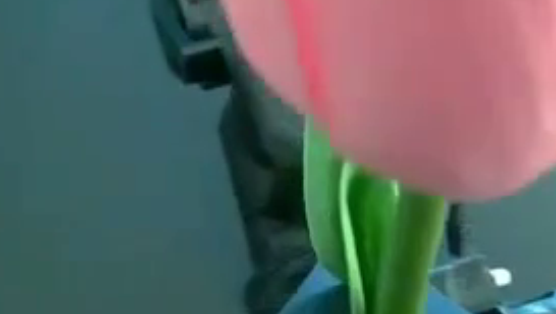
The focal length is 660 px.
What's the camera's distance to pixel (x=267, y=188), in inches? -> 10.0
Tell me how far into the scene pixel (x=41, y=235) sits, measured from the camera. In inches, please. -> 17.1
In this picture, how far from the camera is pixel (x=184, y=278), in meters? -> 0.425
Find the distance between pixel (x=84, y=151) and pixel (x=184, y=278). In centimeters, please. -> 11.6
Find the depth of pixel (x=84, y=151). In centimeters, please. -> 46.4
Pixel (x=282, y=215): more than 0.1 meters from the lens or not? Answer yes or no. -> yes
